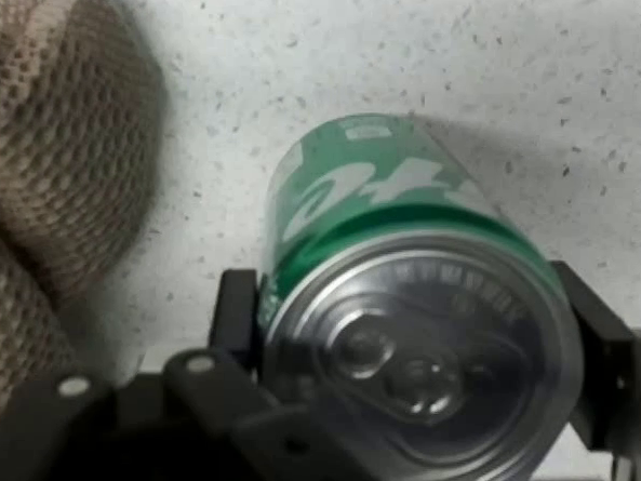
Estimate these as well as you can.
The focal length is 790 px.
i need the depth for the green soda can near (370, 181)
a: 8 centimetres
b: 4 centimetres
c: 16 centimetres
c
i need the depth for the point at (169, 2)
a: 5 centimetres
b: 11 centimetres
c: 22 centimetres
d: 45 centimetres
c
i need the depth for the point at (523, 333)
a: 14 centimetres
b: 8 centimetres
a
i need the depth for the point at (573, 202)
a: 26 centimetres
b: 48 centimetres
a
i need the depth for the point at (409, 372)
a: 15 centimetres
b: 28 centimetres
c: 7 centimetres
a
